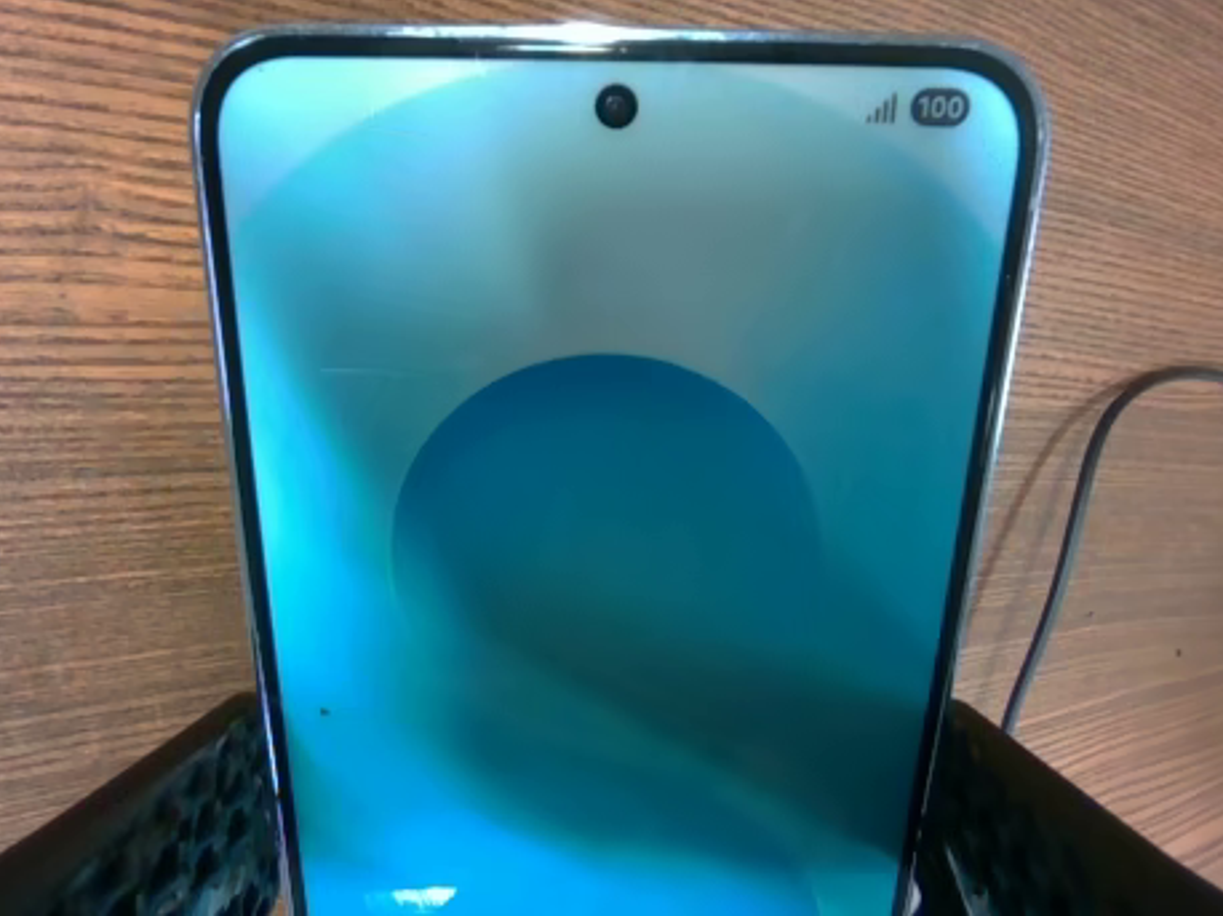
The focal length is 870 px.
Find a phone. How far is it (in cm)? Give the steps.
Pixel: (618, 257)
Opposite edges: (233, 470), (989, 470)
Apparent span = 989 - 233 = 756 px
True span ≈ 6.9 cm
Distance = focal length · true span / apparent span = 870 · 6.9 / 756 = 7.9 cm
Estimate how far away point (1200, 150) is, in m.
0.252
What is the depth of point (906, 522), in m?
0.080
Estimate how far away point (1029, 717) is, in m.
0.304
